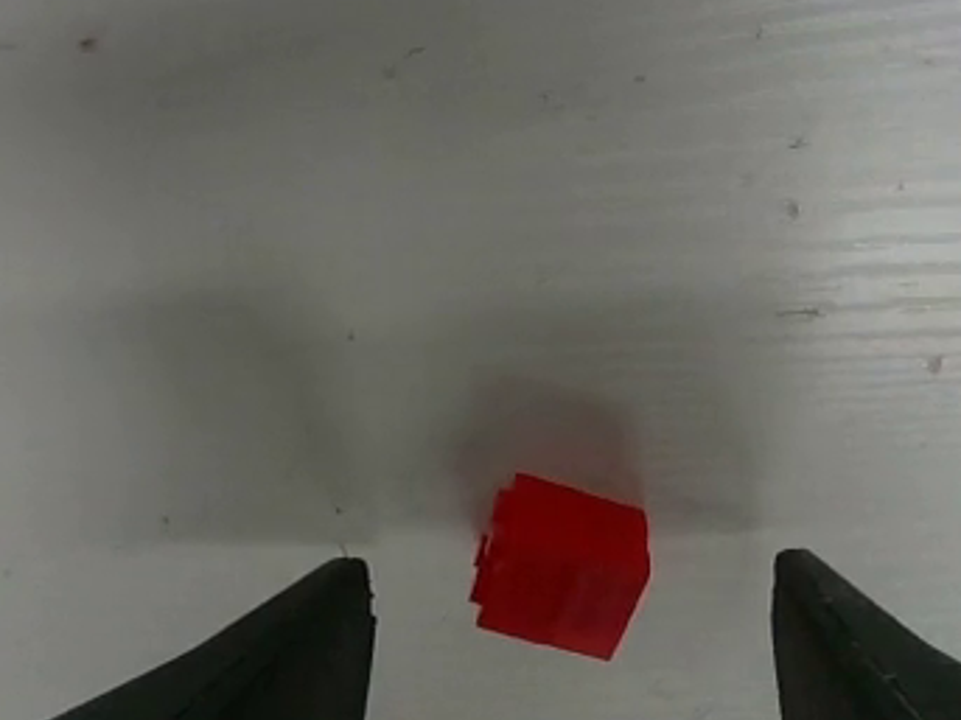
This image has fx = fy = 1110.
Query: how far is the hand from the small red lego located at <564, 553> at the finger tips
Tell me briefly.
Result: approx 6mm
